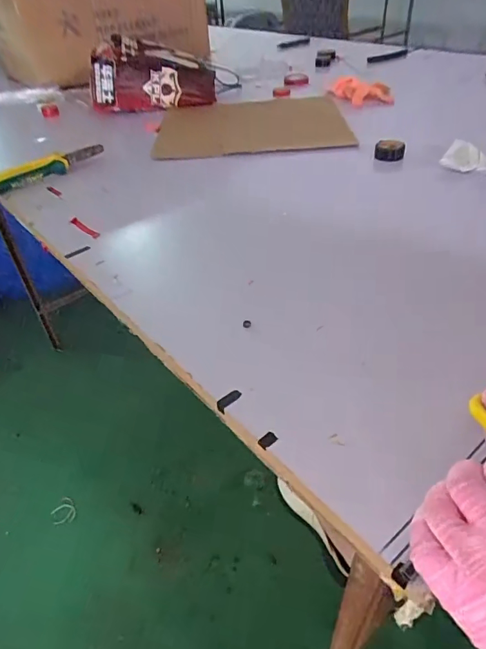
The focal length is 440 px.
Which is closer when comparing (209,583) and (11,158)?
(209,583)

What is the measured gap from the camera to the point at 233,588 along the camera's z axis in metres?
0.866

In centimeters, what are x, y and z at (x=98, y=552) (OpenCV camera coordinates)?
(-34.4, 54.2, 102.6)

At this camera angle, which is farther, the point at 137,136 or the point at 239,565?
the point at 137,136

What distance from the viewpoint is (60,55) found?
1.159 m

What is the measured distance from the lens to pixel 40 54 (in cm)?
115.1

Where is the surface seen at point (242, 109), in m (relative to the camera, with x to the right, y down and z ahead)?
(-0.001, -0.491, 1.015)

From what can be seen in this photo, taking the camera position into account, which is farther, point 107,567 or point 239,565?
point 107,567

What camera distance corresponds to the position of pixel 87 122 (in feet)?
3.515

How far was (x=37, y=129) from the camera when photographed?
110.8 centimetres

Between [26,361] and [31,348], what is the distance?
51 mm

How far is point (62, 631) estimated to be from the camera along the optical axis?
92.4cm

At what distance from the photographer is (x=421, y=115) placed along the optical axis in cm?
104.8

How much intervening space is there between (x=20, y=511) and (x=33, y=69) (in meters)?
1.178

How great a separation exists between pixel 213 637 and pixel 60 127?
3.877 feet

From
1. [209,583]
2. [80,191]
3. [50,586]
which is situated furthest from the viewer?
[50,586]

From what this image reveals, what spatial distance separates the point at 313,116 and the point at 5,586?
4.114ft

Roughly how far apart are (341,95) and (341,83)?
4.0 centimetres

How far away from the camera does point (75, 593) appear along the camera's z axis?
3.204 ft

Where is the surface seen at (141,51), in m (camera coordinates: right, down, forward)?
(-0.232, -0.623, 1.008)

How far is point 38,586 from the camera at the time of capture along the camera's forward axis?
983 millimetres

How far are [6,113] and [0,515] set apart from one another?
3.270 ft

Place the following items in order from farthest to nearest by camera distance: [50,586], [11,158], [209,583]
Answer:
[11,158], [50,586], [209,583]
